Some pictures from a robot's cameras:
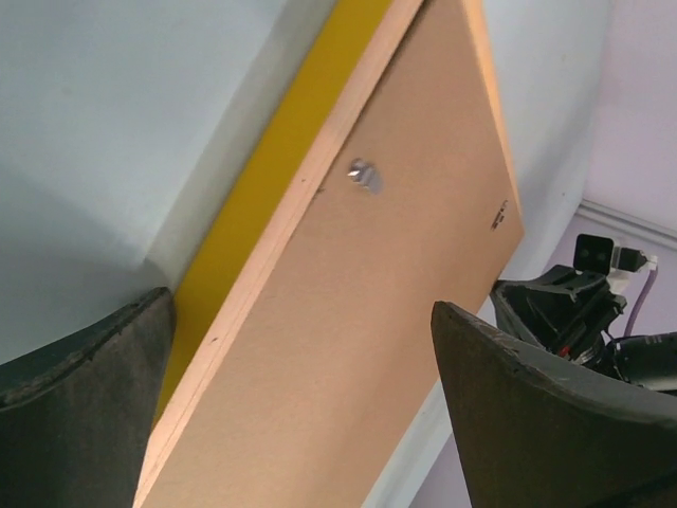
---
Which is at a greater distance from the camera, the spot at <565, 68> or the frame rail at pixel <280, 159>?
the spot at <565, 68>
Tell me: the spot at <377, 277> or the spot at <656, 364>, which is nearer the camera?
the spot at <377, 277>
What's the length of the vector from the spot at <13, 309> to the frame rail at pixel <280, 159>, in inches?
3.3 in
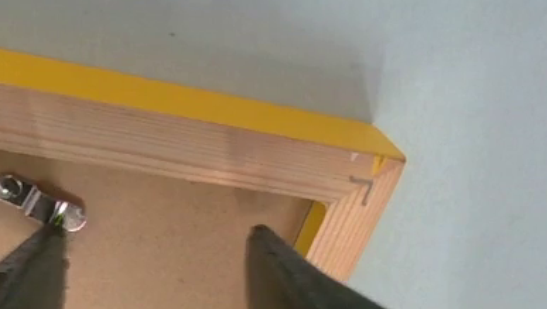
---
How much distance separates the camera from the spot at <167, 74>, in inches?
5.6 in
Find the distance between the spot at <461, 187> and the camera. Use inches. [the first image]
11.0 in
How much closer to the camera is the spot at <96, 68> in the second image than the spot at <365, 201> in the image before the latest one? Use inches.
2.1 in
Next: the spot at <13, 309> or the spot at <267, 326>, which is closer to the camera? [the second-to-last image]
the spot at <13, 309>
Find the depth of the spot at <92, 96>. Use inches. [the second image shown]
4.7 in
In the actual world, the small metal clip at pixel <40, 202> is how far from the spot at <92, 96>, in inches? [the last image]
1.2 in
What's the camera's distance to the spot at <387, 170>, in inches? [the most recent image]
5.8 in
